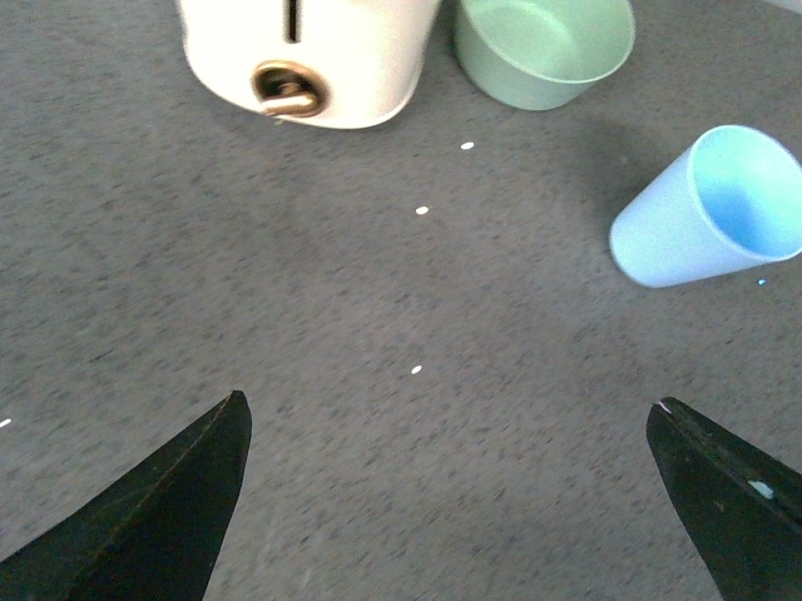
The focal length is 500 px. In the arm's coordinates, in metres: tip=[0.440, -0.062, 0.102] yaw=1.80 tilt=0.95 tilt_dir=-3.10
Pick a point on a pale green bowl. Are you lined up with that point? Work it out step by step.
Pale green bowl: pixel (533, 53)
Going straight down, the gripper lands at: (328, 476)
Gap right in the picture ≈ 0.123 m
Gap up in the picture ≈ 0.293 m
Picture right, in the arm's axes = (cos(yaw), sin(yaw)) = (cos(1.80), sin(1.80)) = (-0.227, 0.974)
Picture up, in the arm's axes = (-sin(yaw), cos(yaw)) = (-0.974, -0.227)
Move = gap right · picture right + gap up · picture up = 0.123 · (-0.227, 0.974) + 0.293 · (-0.974, -0.227) = (-0.313, 0.053) m
Goal = tip + move = (0.440, -0.062) + (-0.313, 0.053) = (0.127, -0.009) m
Distance to move = √((-0.313)² + 0.053²) = 0.317 m
Lined up (within 0.02 m)? 0.317 ≥ 0.02, so no
